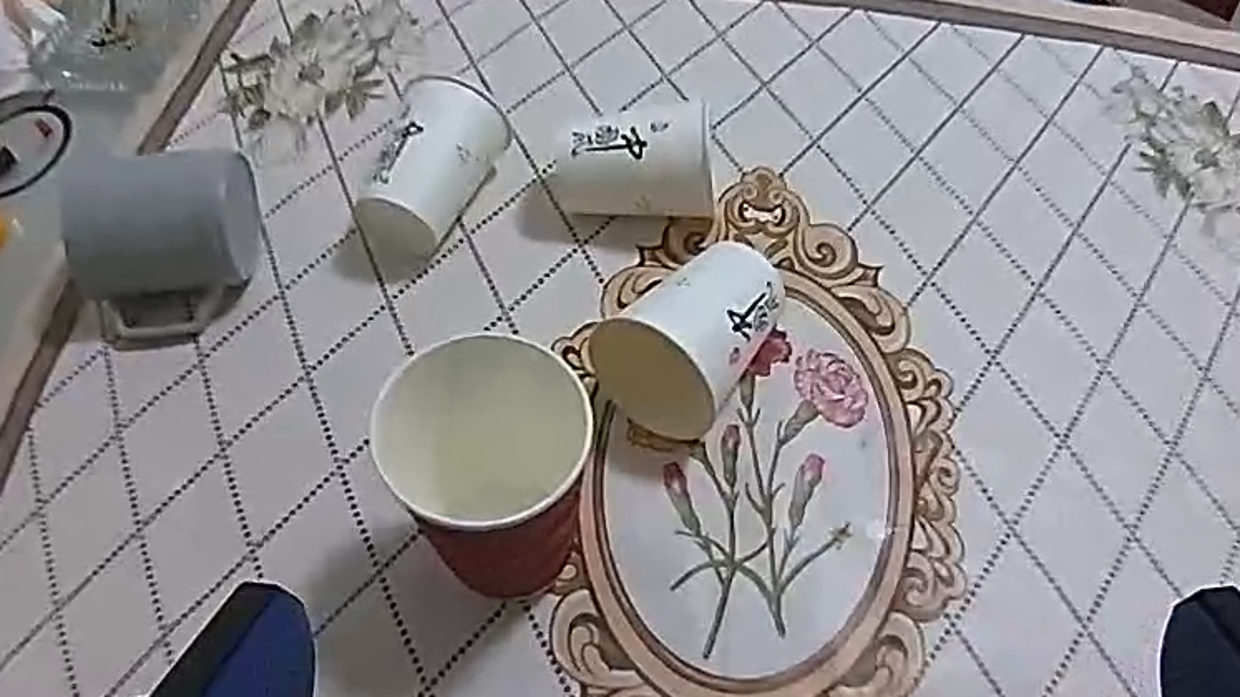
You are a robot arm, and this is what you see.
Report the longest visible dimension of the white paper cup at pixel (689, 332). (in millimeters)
Approximately 107 millimeters.

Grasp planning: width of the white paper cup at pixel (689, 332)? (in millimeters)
Approximately 61 millimeters.

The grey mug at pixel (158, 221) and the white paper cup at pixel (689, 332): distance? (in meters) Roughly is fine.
Approximately 0.30 meters.

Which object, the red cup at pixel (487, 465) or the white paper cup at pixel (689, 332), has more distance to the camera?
The white paper cup.

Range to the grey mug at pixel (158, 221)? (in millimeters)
Approximately 497 millimeters.

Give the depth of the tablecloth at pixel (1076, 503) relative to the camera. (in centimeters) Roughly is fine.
Approximately 51 centimeters.

